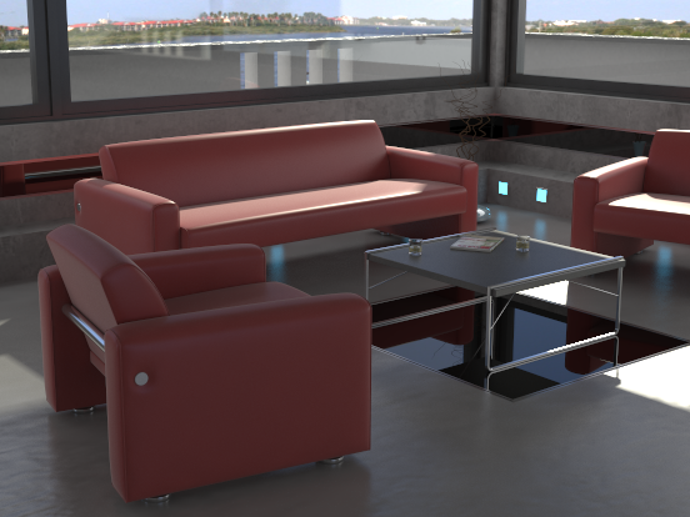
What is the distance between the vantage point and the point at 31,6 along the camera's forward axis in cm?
728

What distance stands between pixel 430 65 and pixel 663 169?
2746mm

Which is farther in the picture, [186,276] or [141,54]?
[141,54]

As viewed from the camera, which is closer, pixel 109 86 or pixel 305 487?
pixel 305 487

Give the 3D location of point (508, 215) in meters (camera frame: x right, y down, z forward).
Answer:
(1.35, -0.36, 9.22)

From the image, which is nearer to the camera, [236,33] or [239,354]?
[239,354]

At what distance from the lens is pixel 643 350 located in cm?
584

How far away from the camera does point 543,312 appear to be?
21.3ft

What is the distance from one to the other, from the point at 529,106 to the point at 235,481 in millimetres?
6249

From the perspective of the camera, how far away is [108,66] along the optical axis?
775 cm

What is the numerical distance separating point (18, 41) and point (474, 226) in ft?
11.1

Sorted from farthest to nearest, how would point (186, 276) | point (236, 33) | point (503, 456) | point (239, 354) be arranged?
point (236, 33)
point (186, 276)
point (503, 456)
point (239, 354)

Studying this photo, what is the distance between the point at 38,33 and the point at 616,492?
4.99 m

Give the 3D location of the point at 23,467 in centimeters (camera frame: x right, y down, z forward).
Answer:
(-127, 83, 436)

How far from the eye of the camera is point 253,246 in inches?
204

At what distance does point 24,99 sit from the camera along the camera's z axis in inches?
292

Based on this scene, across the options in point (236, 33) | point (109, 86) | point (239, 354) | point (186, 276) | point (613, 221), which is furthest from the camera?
point (236, 33)

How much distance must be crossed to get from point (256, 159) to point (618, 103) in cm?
324

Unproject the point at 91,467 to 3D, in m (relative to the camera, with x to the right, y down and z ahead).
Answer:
(-1.00, 0.83, 4.37)

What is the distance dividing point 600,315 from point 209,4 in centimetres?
375

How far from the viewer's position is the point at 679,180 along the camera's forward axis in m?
7.52

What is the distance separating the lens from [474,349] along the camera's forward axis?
5840 millimetres

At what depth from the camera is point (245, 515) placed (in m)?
3.99
